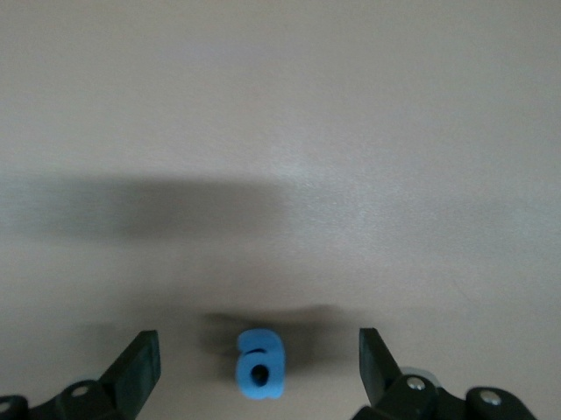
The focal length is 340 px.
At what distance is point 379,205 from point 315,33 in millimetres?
100

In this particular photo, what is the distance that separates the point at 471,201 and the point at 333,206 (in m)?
0.081

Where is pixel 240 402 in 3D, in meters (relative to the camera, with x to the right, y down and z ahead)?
(-0.022, 0.102, 0.178)

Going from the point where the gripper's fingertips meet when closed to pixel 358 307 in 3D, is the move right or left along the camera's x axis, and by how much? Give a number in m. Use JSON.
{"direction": "right", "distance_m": 0.053}

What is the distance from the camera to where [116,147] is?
171mm

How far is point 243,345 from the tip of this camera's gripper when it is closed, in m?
0.013

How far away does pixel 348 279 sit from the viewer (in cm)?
18.4

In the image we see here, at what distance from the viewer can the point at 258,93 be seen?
179 millimetres

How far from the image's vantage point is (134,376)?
0.123 metres

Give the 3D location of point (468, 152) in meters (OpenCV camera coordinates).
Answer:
(0.106, -0.034, 0.192)

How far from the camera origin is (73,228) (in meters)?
0.169

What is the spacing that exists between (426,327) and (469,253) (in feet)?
0.161

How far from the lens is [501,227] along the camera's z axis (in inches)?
7.66

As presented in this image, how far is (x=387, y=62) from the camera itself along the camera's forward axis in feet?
0.613

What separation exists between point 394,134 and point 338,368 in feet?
0.435

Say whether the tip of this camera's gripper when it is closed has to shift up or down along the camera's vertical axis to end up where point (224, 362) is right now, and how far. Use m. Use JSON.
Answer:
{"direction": "down", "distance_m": 0.020}

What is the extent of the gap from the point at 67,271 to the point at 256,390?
111 mm

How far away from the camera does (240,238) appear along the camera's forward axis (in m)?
0.178

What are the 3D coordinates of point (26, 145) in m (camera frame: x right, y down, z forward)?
(-0.126, -0.033, 0.166)

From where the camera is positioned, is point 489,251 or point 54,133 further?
point 489,251

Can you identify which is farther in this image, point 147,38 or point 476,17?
point 476,17

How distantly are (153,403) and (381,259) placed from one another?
142mm

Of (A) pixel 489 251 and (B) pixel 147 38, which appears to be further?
(A) pixel 489 251

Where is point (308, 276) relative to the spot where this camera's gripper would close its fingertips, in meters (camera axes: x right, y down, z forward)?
(0.025, -0.025, 0.018)

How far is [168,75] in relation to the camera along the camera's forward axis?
0.174 metres
